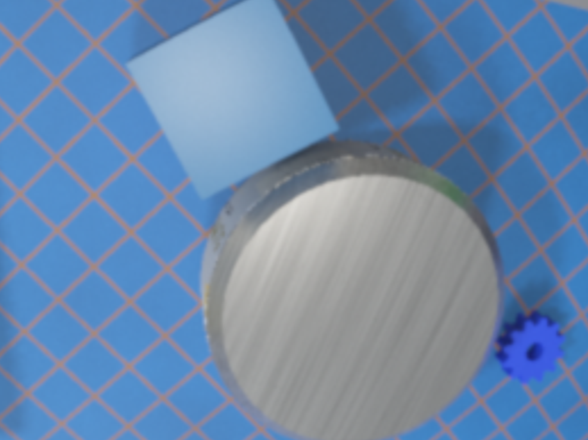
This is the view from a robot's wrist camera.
Query: How far is the gear @ <518, 345> from me, looking through this camera (inches)?
Result: 9.5 inches
Query: How far does the camera sit from the cube @ <232, 94> (inches)?
Result: 6.9 inches
Query: How far is the cube @ <232, 94> located from the can @ <350, 293> (inches)?
Result: 2.4 inches
Query: Which is at less depth: point <416, 343> or point <550, 205>?
Result: point <416, 343>
Query: Estimate the camera's range to the can @ <350, 293>. In inches, please.
Result: 7.7 inches
Query: How far would I have to move to get from the gear @ <518, 345> to point <287, 110> in a straight line (inches)?
Result: 4.7 inches
